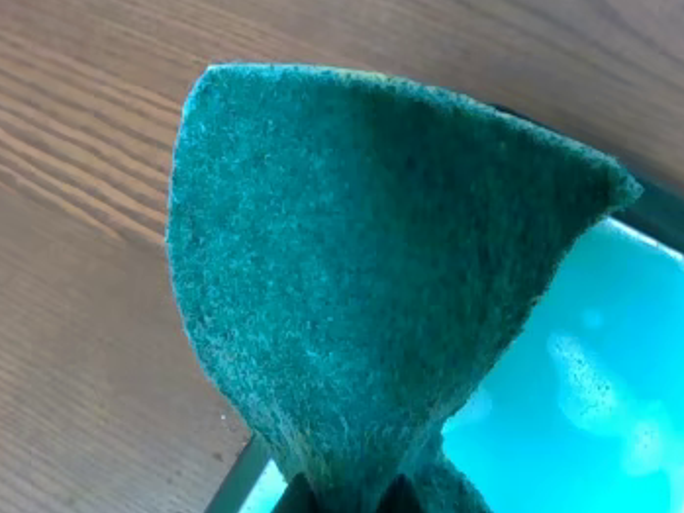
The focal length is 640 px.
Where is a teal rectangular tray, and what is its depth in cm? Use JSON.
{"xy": [622, 435], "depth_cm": 28.6}
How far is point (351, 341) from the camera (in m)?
0.083
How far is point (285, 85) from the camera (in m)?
0.087
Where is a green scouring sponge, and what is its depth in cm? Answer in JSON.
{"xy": [381, 206], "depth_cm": 8.3}
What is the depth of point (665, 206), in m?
0.295
